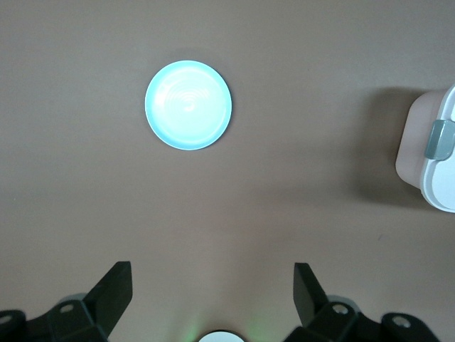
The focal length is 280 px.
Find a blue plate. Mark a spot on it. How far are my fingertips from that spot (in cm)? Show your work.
Where the fingertips would meet: at (212, 278), depth ≈ 16.4 cm
Blue plate: at (188, 106), depth ≈ 59.3 cm
Forward = object depth - fingertip depth = 59.3 - 16.4 = 42.9 cm
Right of the fingertips ≈ -7.8 cm
Down from the fingertips ≈ -20.7 cm
Total distance = √(forward² + right² + down²) = √(42.9² + (-7.8)² + (-20.7)²) = 48.3 cm
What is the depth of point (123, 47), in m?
0.578
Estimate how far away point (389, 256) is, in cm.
66.0
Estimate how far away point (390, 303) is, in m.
0.687
